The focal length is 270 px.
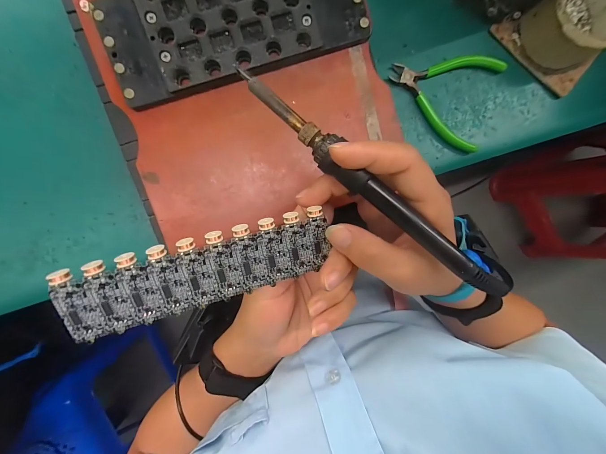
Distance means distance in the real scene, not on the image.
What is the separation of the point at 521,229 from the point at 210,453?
1.284 m

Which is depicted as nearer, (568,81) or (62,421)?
(568,81)

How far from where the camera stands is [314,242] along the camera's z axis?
7.04 inches

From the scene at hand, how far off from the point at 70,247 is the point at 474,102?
43.9 centimetres

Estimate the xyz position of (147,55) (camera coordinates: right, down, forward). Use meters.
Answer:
(-0.122, -0.134, 0.211)

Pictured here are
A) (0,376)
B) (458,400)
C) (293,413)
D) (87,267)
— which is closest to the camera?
(87,267)

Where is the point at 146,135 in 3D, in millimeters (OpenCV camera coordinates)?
(-131, -77, 226)

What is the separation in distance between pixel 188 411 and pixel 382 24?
1.398 feet

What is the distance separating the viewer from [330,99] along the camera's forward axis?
0.771 feet

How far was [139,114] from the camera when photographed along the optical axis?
22.2 centimetres

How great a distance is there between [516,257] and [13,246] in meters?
1.503

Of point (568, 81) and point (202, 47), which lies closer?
point (202, 47)

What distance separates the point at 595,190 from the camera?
2.977ft

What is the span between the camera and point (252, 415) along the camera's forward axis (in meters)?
0.196

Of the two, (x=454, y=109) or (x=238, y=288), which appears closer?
(x=238, y=288)

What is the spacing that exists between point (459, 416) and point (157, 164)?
0.287m

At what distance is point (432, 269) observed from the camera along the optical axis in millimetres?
176

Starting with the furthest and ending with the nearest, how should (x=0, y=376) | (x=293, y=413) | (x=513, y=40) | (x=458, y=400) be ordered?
(x=0, y=376) > (x=513, y=40) > (x=293, y=413) > (x=458, y=400)

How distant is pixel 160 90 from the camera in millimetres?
216

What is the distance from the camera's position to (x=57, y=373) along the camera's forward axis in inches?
22.16

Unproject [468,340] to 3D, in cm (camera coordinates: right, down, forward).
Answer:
(18.3, 12.6, 29.7)

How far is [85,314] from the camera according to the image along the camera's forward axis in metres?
0.149

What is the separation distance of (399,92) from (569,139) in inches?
36.51
